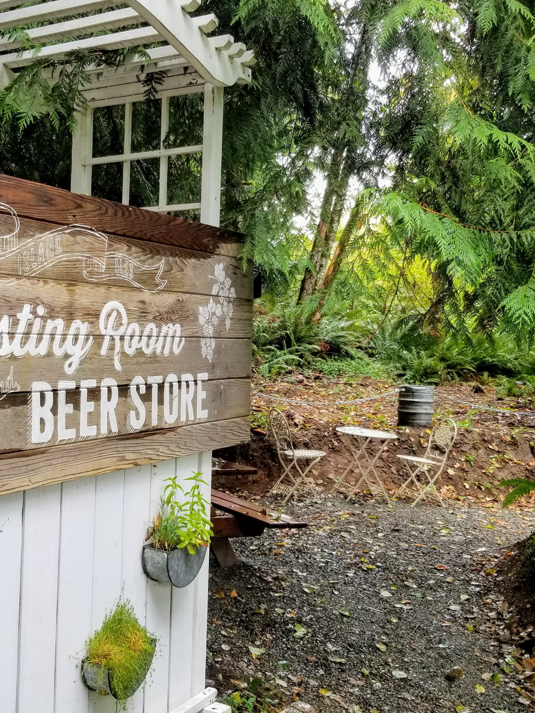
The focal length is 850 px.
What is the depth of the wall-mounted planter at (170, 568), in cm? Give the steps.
Edges: (141, 554), (205, 556)
Physical size: about 21.0 cm
Size in the image = sqrt((205 - 141)^2 + (556 - 554)^2) = 64 px
Depth = focal length * physical size / size in the image = 850 * 21.0 / 64 = 278.9 cm
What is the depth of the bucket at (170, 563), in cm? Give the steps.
Edges: (141, 553), (206, 556)
Physical size: about 21.1 cm
Size in the image = sqrt((206 - 141)^2 + (556 - 553)^2) = 65 px
Depth = focal length * physical size / size in the image = 850 * 21.1 / 65 = 275.9 cm
